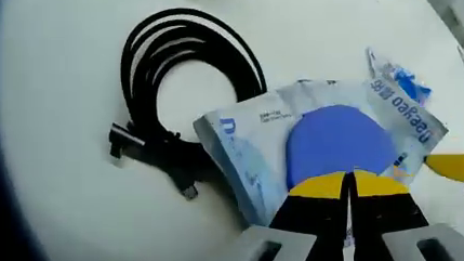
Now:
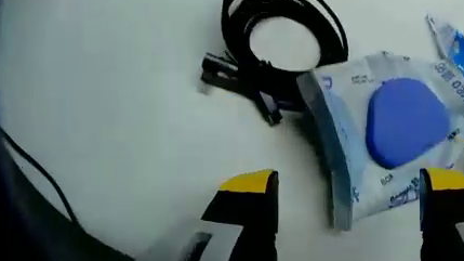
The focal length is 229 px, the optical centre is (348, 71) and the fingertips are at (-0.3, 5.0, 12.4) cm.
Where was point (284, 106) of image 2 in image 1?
[198, 179]
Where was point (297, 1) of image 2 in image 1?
[213, 41]
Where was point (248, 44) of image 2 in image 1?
[155, 106]
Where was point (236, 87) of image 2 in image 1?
[147, 158]
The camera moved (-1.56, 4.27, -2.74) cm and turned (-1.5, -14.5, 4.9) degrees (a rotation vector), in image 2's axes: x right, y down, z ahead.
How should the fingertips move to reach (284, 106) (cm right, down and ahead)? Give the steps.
Same point in image 1: (198, 179)
Lens distortion: too large to triangulate
Depth by eye ≈ 15.1 cm
Right of the camera ≈ -4.4 cm
Down from the camera ≈ 2.4 cm
From the fingertips = (right, down, depth) - fingertips = (-4.4, 2.4, 15.1) - (-0.3, 5.0, 12.4) = (-4.1, -2.6, 2.7) cm
Between the fingers? no
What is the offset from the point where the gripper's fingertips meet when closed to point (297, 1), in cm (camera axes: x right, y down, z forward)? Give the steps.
Same point in image 1: (213, 41)
Lens distortion: noticeable, but triangulation still works here
With the camera's turn undone = (213, 41) rotated by (1.5, 14.5, -4.9) degrees = (280, 46)
Parallax in y = 46 - 1 = 45 px
Pixels from centre = 46 - 71 = -25 px
Depth = (focal length * move down - pixels from centre * move ahead) / parallax = (229 * 4.27 - (-25) * (-2.74)) / 45 = (977.83 - 68.5) / 45 = 909.33 / 45 = 20.2 cm
Right of the camera ≈ -4.7 cm
Down from the camera ≈ -6.4 cm
From the fingertips = (right, down, depth) - fingertips = (-4.7, -6.4, 20.2) - (-0.3, 5.0, 12.4) = (-4.4, -11.4, 7.8) cm
Between the fingers? no
